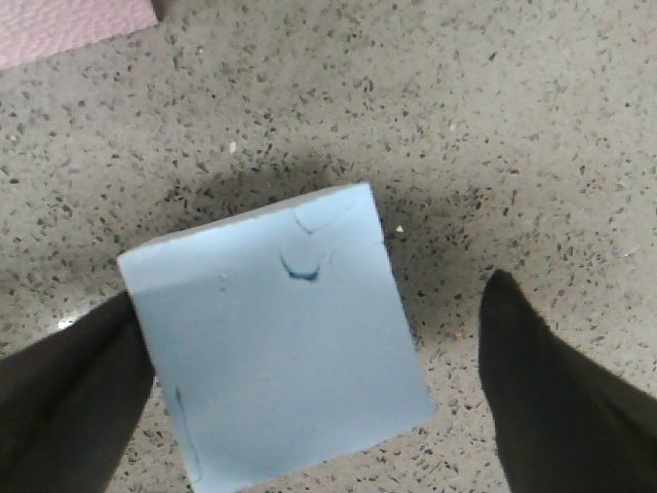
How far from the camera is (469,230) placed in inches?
7.23

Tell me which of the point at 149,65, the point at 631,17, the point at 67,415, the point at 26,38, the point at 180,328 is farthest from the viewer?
the point at 631,17

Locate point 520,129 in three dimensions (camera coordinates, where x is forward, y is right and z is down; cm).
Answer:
(18.4, 7.0, -3.4)

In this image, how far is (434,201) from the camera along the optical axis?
18.1 cm

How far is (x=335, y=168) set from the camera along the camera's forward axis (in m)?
0.176

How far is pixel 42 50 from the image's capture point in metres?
0.157

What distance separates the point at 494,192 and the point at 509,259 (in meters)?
0.025

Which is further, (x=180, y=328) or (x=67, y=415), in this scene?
(x=180, y=328)

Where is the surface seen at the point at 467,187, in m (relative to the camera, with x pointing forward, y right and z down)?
(0.183, 0.050, -0.013)

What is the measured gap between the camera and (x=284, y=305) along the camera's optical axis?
0.117 meters

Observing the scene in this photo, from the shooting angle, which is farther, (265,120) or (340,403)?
(265,120)

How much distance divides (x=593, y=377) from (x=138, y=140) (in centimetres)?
14.7

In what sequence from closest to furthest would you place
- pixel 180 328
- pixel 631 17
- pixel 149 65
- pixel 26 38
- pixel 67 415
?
pixel 67 415, pixel 180 328, pixel 26 38, pixel 149 65, pixel 631 17

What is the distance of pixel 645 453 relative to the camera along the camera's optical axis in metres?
0.062

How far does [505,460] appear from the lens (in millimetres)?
95

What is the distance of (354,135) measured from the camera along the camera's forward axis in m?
0.177

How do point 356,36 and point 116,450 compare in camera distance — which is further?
point 356,36

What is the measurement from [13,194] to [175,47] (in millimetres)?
70

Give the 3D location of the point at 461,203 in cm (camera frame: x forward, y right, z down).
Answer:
(18.3, 4.8, -0.7)

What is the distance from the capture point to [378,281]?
0.392 ft

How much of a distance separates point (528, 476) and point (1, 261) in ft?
0.532

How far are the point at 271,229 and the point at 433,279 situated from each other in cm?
8.6
